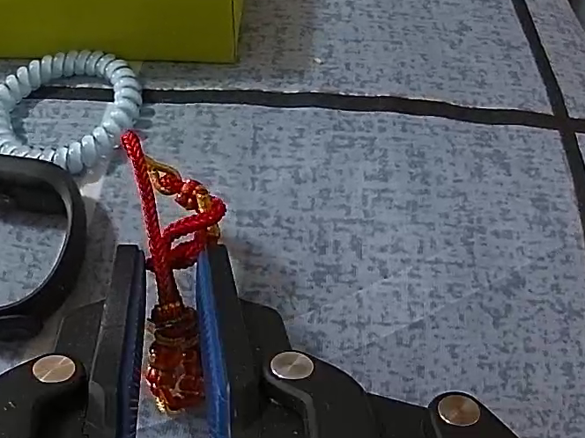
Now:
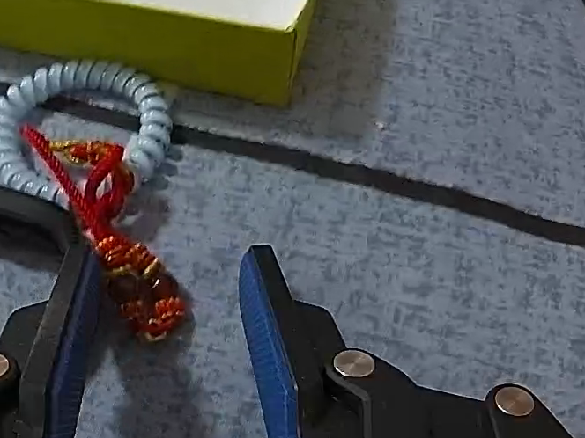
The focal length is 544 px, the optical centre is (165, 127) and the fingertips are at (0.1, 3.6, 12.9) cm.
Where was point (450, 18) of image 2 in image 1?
out of view
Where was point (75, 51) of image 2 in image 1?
[48, 46]
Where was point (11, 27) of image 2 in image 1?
out of view
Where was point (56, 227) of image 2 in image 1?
[56, 181]
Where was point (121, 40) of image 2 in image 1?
[85, 26]
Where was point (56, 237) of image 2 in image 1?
[58, 190]
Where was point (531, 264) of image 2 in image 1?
[476, 144]
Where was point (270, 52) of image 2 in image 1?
[213, 16]
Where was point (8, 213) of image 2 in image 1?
[11, 176]
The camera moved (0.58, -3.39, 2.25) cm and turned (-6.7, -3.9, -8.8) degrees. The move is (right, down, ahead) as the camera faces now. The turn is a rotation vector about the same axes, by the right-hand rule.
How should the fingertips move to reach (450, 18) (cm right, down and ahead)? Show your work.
In image 1: out of view, so can't triangulate
Depth ≈ 17.6 cm
Right of the camera ≈ 10.4 cm
Down from the camera ≈ -4.0 cm
From the fingertips = (right, down, depth) − fingertips = (10.4, -4.0, 17.6) − (0.1, 3.6, 12.9) = (10.3, -7.6, 4.7) cm
Would closing now pinch that exact spot? no
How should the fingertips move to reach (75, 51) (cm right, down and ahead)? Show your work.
In image 1: (48, 46)
Lens distortion: small
Corrected for the turn = (48, 46) rotated by (6.7, 3.9, 8.8) degrees = (102, -33)
Shift in y = -33 − 51 = -84 px
Pixels from centre = -33 − 127 = -160 px
Depth = (focal length × move down − pixels from centre × move ahead) / shift = (544 × (-3.39) − (-160) × 2.25) / (-84) = (-1844.16 − (-360)) / (-84) = -1484.16 / (-84) = 17.7 cm
Right of the camera = (x − centre x) × depth / focal length = (75 − 165) × 17.7 / 544 = -2.9 cm
Down from the camera = (y − centre y) × depth / focal length = (51 − 127) × 17.7 / 544 = -2.5 cm
From the fingertips = (right, down, depth) − fingertips = (-2.9, -2.5, 17.7) − (0.1, 3.6, 12.9) = (-3.0, -6.1, 4.8) cm
Would closing now pinch that exact spot? no
